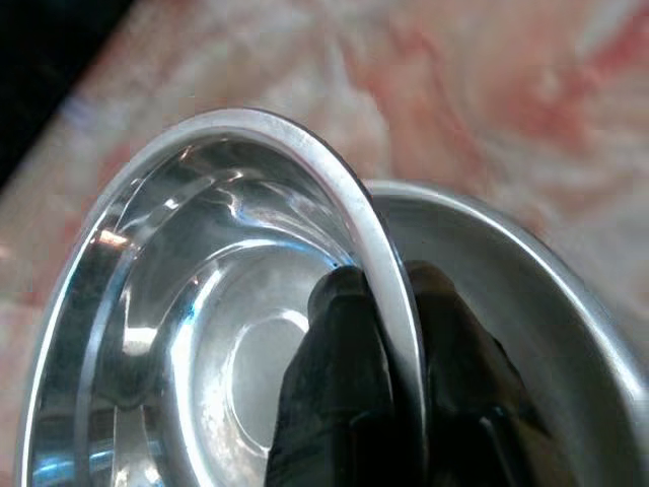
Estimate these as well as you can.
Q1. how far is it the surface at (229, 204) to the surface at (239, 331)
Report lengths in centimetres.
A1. Approximately 4.5 cm

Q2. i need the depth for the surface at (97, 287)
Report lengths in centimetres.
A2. Approximately 14.4 cm

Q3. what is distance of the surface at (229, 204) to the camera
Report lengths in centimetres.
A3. Approximately 13.5 cm

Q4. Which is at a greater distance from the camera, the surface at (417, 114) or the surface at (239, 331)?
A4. The surface at (417, 114)

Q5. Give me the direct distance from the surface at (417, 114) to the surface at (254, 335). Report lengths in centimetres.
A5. Approximately 13.3 cm

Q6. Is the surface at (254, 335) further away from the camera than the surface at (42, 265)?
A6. No

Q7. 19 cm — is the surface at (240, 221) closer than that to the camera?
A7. Yes

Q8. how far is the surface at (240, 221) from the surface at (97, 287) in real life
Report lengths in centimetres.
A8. Approximately 5.8 cm

